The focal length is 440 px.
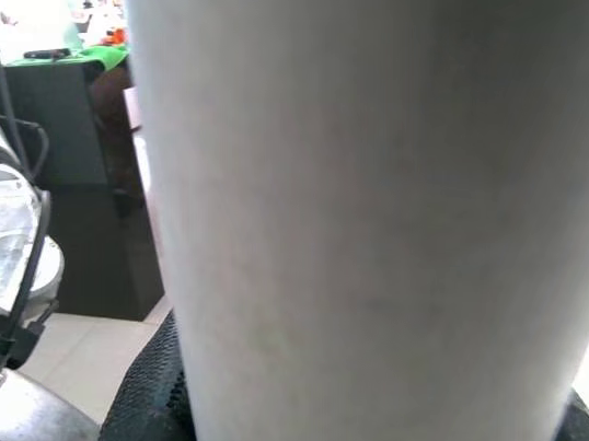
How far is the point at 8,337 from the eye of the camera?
0.267 metres

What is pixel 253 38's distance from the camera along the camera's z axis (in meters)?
0.045

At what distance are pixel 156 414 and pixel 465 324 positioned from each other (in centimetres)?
4.4

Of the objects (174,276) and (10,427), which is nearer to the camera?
(174,276)

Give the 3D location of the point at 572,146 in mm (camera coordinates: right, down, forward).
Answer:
(29, -8, 47)

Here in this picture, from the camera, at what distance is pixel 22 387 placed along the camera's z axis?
0.978ft

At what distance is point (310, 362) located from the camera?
0.055 m

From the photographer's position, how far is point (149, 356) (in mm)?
71

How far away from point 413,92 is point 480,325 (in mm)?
28

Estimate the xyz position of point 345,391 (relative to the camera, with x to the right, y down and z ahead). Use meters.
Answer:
(0.006, 0.021, 0.056)

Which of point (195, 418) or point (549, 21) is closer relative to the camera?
point (549, 21)

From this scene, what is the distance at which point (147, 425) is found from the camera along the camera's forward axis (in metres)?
0.061

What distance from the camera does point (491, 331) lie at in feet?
0.172

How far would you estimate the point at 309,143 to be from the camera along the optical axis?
4.6 centimetres

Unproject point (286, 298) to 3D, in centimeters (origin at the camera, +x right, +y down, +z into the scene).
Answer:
(-0.1, 0.9, 5.2)

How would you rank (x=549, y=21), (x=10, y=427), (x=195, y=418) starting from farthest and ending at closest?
(x=10, y=427) → (x=195, y=418) → (x=549, y=21)

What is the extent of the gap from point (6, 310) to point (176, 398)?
26.7 cm

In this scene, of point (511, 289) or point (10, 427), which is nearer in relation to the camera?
point (511, 289)

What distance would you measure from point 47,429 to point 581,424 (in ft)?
1.012

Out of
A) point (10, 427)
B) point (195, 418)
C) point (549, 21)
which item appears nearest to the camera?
point (549, 21)

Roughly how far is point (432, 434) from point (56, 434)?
0.979 ft

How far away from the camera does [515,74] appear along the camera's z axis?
44 mm

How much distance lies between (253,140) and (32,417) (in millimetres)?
315
